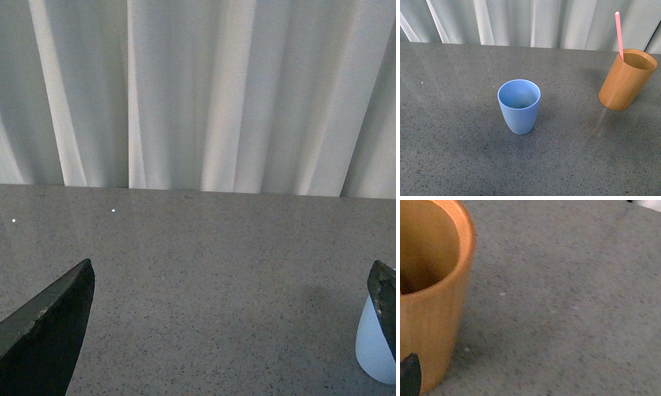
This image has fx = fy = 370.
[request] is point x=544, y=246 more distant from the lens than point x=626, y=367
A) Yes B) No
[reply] A) Yes
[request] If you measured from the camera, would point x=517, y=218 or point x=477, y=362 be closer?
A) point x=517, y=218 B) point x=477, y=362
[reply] B) point x=477, y=362
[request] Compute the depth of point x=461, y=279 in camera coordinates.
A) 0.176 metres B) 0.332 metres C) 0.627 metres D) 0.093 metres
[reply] A) 0.176 metres
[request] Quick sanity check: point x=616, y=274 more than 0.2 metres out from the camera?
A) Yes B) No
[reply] A) Yes
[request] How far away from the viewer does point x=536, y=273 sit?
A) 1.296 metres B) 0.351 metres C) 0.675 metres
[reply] B) 0.351 metres
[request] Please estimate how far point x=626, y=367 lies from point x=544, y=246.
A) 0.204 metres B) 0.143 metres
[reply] B) 0.143 metres
